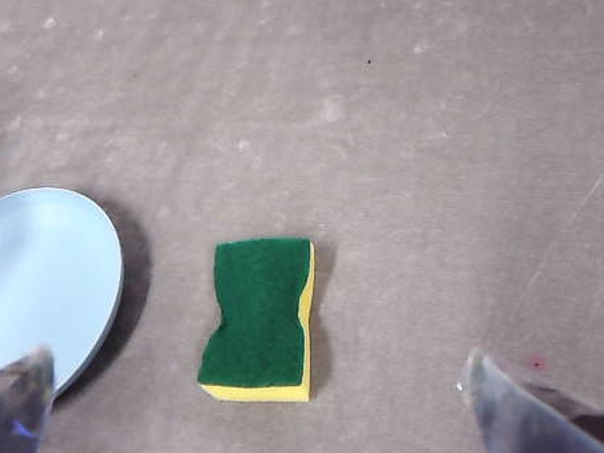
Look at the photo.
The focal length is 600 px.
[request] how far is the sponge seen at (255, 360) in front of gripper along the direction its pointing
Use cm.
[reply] around 19.8 centimeters
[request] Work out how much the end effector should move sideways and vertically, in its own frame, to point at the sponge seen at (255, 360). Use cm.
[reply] left by 0.5 centimeters; down by 12.0 centimeters
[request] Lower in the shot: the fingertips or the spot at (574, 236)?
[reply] the fingertips
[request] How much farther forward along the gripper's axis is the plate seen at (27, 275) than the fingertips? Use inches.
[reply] around 13.2 inches
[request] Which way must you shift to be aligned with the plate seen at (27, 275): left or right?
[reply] left
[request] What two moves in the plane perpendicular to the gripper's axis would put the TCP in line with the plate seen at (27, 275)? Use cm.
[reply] left by 19.2 centimeters; down by 12.4 centimeters
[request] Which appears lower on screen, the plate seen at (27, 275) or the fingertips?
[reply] the fingertips
